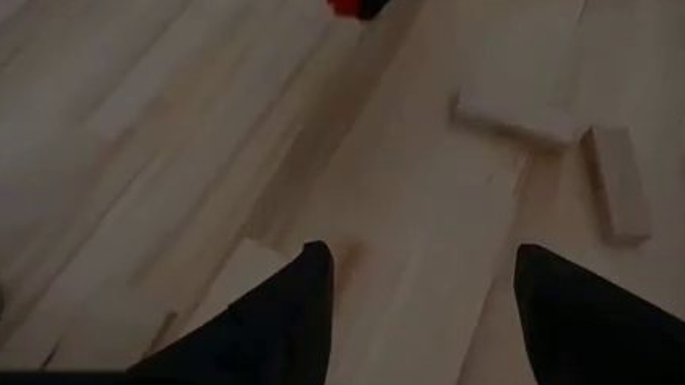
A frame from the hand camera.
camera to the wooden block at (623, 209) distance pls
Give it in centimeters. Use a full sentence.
From the lens, the wooden block at (623, 209) is about 30.5 centimetres away.

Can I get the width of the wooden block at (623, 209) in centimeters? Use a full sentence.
To grasp the wooden block at (623, 209), the gripper must open about 3.1 centimetres.

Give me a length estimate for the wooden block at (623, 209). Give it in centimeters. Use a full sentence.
Measured along its longest side, the wooden block at (623, 209) is about 7.7 centimetres.

